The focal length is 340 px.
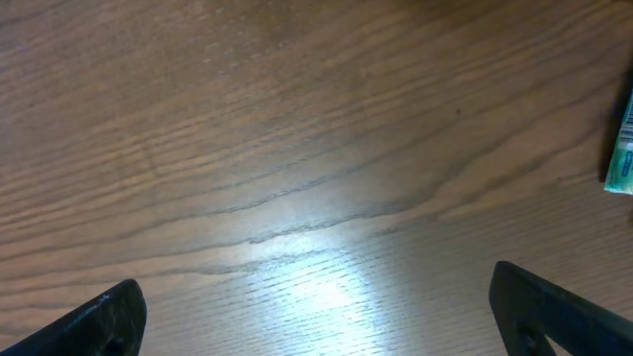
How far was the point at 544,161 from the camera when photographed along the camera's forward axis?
21.1cm

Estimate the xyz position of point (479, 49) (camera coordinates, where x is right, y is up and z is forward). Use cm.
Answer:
(9.3, 7.3, 19.5)

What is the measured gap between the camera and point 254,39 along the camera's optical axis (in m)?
0.196

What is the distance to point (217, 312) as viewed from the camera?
0.817ft

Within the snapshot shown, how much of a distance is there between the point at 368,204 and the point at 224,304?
12.9 cm

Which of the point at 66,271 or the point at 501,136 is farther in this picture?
the point at 66,271

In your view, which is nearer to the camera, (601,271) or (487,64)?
(487,64)

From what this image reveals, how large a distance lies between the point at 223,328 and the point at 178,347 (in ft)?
0.137

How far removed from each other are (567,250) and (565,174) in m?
0.053

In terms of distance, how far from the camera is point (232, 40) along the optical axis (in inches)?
7.74

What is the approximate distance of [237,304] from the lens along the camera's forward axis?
0.246 metres

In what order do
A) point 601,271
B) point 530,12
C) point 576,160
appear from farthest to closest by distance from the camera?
point 601,271
point 576,160
point 530,12

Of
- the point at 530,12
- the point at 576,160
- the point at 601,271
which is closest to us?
the point at 530,12

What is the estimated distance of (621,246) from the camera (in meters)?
0.225

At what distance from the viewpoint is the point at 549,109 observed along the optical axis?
0.665 ft

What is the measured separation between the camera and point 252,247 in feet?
0.766

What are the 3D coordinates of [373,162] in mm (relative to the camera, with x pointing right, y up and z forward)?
(36, 10, 214)

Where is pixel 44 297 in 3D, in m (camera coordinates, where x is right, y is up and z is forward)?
(-0.207, -0.091, 0.250)

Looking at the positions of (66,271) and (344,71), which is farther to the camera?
(66,271)

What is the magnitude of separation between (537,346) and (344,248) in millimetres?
153

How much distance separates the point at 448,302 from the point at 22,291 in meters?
0.317

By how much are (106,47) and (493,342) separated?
0.328m

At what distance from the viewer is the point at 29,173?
0.223 meters
